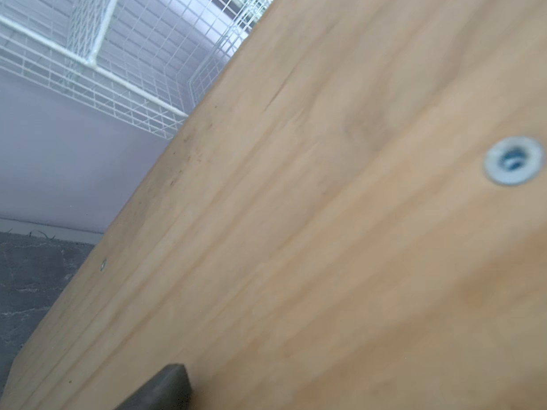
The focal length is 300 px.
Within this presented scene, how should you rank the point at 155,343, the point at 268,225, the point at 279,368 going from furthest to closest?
1. the point at 155,343
2. the point at 268,225
3. the point at 279,368

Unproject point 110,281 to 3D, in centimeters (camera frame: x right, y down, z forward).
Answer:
(-8.8, 4.1, 18.8)

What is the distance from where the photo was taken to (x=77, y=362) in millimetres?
181

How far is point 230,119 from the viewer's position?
15.0 cm

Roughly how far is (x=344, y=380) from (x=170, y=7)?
0.355m

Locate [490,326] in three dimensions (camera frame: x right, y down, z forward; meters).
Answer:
(0.036, 0.019, 0.043)

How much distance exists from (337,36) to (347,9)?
0.45 inches

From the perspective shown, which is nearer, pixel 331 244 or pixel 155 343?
pixel 331 244

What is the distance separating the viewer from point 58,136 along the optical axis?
0.410 m

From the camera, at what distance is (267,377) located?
0.252 feet

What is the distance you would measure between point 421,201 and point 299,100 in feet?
0.219

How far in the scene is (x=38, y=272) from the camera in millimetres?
421

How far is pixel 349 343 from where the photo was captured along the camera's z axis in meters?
0.062

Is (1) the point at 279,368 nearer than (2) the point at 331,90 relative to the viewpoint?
Yes

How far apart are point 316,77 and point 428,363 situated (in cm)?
9.2

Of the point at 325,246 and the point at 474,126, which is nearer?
the point at 474,126

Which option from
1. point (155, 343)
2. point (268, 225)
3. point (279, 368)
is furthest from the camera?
point (155, 343)

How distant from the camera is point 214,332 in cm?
10.0

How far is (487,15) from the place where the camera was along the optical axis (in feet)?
0.200

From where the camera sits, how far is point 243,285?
0.098 m

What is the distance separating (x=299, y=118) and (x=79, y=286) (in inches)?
7.99

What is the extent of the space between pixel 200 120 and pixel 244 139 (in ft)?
0.199

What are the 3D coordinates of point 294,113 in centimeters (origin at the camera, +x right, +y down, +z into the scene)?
(0.9, -3.1, 11.1)
